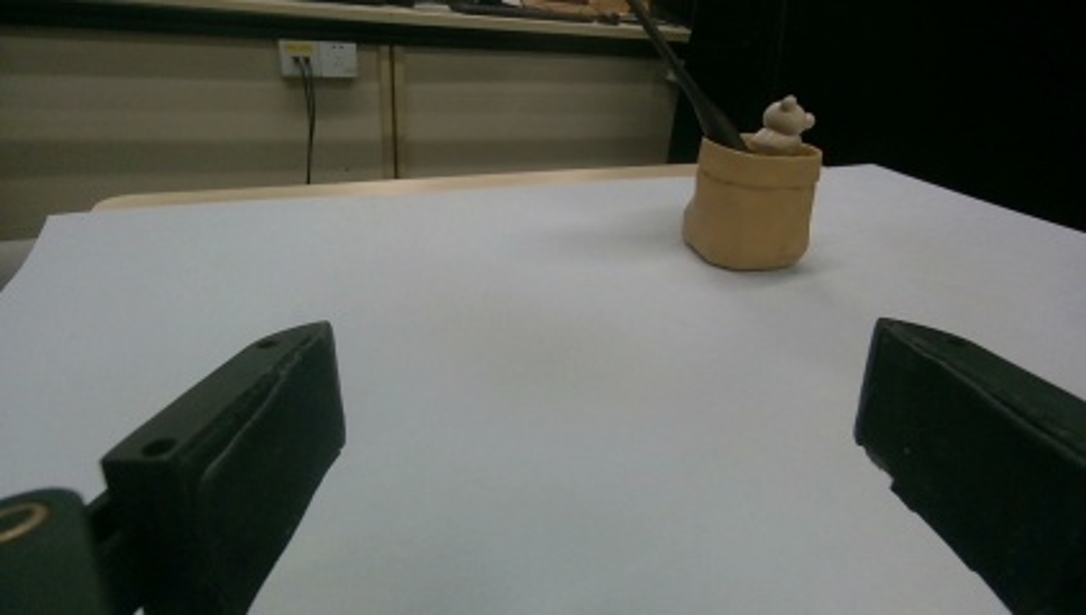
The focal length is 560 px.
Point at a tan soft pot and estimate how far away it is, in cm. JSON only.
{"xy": [749, 211], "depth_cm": 35.3}
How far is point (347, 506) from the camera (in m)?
0.187
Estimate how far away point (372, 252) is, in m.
0.348
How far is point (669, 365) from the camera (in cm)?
27.2
